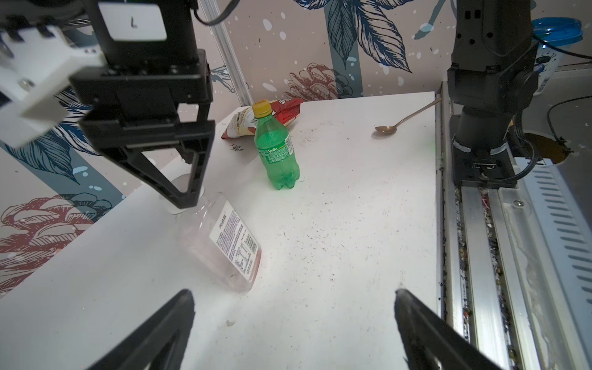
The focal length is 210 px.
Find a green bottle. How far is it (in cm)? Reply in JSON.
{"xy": [277, 153], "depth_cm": 36.0}
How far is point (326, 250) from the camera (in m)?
0.296
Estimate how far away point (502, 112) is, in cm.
28.1
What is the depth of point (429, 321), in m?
0.072
